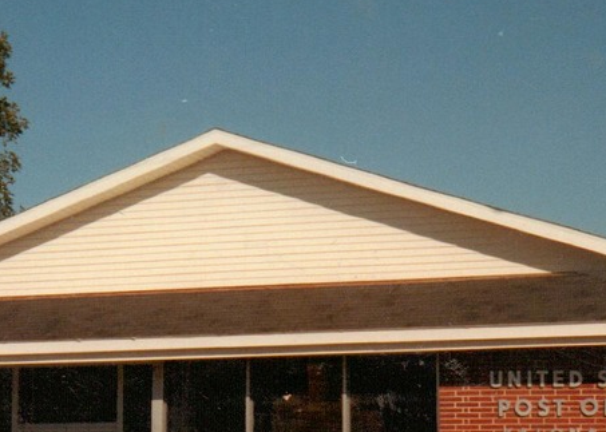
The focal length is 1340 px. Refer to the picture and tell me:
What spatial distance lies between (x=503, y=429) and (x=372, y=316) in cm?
216

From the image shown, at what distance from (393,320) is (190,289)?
3701mm

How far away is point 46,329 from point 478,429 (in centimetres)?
607

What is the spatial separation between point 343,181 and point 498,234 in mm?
2294

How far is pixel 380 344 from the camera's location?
1645 cm

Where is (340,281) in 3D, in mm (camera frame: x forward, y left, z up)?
(18599, -520, -911)

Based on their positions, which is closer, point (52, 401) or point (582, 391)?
point (582, 391)

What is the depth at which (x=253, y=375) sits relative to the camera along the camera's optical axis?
1796cm

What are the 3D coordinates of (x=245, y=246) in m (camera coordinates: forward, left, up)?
(19.28, 0.83, -0.44)

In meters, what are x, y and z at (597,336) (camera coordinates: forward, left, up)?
(15.54, -3.41, -1.40)

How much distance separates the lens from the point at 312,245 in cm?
1899

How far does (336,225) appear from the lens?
1891 cm

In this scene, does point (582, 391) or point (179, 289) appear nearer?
point (582, 391)

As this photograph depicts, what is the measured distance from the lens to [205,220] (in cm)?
1954

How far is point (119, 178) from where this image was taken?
1958cm

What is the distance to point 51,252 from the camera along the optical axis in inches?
793

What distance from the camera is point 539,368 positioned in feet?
53.9

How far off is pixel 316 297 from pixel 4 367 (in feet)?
15.3

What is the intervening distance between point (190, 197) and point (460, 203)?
4155 mm

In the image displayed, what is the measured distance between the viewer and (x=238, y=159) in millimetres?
19665
